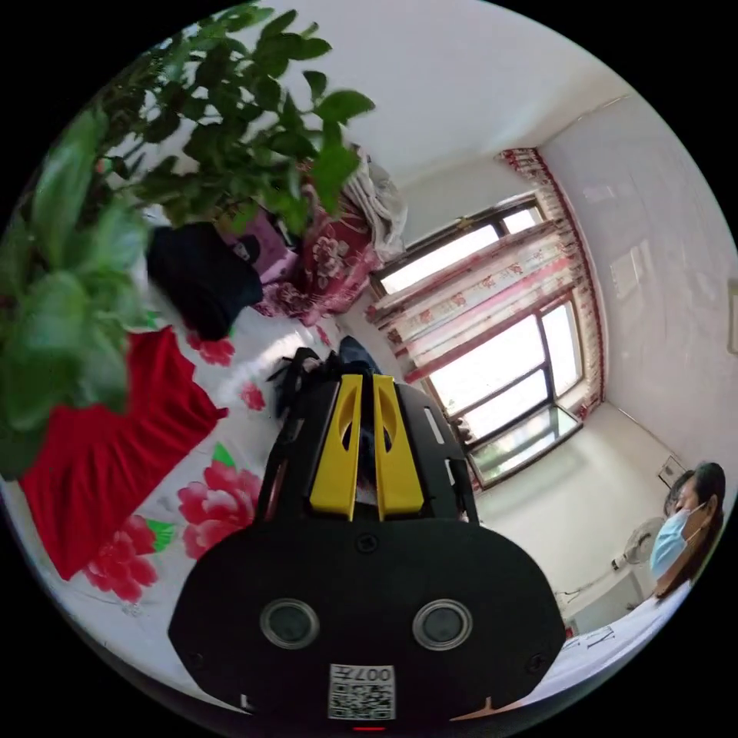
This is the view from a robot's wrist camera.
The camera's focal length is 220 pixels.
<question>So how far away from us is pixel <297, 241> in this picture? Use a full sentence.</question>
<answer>Pixel <297, 241> has a depth from the camera of 70.9 centimeters.</answer>
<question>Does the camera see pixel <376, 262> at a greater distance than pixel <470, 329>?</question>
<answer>No</answer>
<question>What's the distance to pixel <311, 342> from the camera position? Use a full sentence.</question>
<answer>From where the picture was taken, pixel <311, 342> is about 107.7 centimeters away.</answer>
